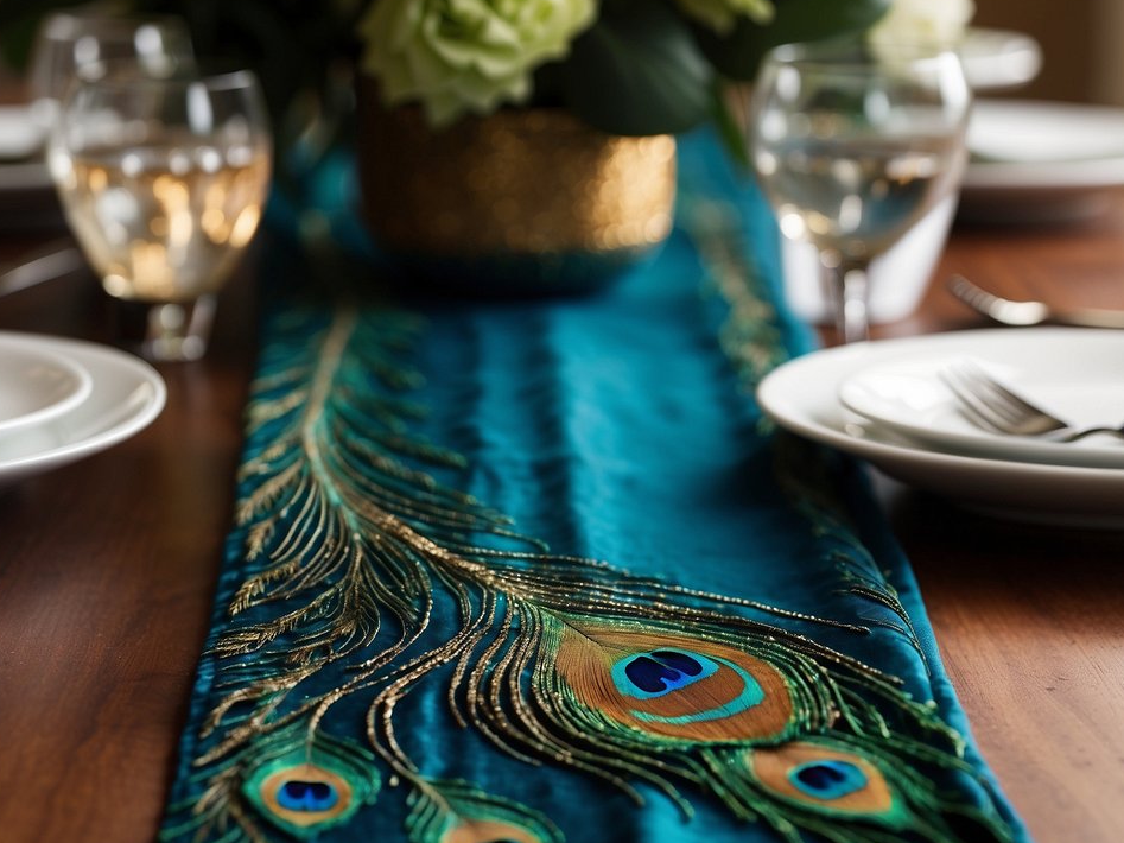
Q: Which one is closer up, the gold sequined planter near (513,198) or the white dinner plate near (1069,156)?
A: The gold sequined planter is closer.
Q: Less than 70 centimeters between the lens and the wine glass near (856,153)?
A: no
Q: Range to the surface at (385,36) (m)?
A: Somewhere near 1.166 meters.
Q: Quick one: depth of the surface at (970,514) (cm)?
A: Roughly 96.2 centimeters.
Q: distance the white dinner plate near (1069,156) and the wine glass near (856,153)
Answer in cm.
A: 45.0 centimeters
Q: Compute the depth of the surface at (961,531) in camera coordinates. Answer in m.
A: Depth: 0.950 meters.
